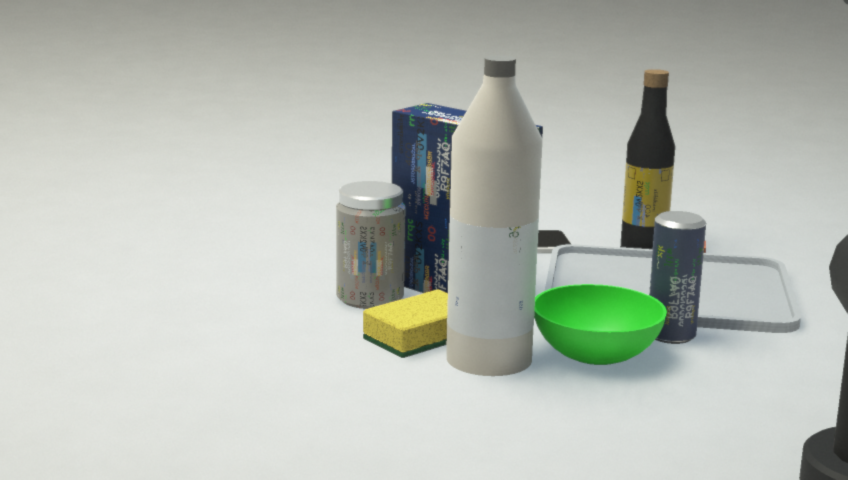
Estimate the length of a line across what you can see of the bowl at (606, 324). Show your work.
Physical size ≈ 12.7 cm
Endpoints: (536, 324), (663, 324)
Size in the image = 663 − 536 = 127 px
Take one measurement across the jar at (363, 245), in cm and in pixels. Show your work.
Physical size ≈ 7.6 cm
Endpoints: (336, 245), (404, 245)
Size in the image = 404 − 336 = 68 px
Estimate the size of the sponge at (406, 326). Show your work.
Physical size ≈ 9.0 cm
Endpoints: (365, 338), (446, 316)
Size in the image = √((446 − 365)² + (338 − 316)²) = 84 px
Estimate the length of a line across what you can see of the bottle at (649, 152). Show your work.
Physical size ≈ 22.5 cm
Endpoints: (643, 248), (656, 69)
Size in the image = √((656 − 643)² + (248 − 69)²) = 179 px
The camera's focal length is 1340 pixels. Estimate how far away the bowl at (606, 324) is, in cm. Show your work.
Distance from the camera = focal length × physical size / size in the image = 1340 × 12.7 / 127 = 134.0 cm
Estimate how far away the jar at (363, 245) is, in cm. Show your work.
Distance from the camera = focal length × physical size / size in the image = 1340 × 7.6 / 68 = 149.8 cm
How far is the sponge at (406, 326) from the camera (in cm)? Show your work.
Distance from the camera = focal length × physical size / size in the image = 1340 × 9.0 / 84 = 143.6 cm
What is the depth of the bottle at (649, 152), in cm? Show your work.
Distance from the camera = focal length × physical size / size in the image = 1340 × 22.5 / 179 = 168.4 cm
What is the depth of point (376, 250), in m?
1.48
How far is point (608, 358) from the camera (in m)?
1.34
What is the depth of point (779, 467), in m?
1.16
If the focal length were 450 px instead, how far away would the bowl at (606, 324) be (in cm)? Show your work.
Distance from the camera = focal length × physical size / size in the image = 450 × 12.7 / 127 = 45.0 cm
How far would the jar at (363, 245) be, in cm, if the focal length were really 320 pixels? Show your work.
Distance from the camera = focal length × physical size / size in the image = 320 × 7.6 / 68 = 35.8 cm
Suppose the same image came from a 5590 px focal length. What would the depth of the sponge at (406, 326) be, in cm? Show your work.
Distance from the camera = focal length × physical size / size in the image = 5590 × 9.0 / 84 = 598.9 cm
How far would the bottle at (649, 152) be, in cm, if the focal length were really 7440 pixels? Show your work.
Distance from the camera = focal length × physical size / size in the image = 7440 × 22.5 / 179 = 935.2 cm
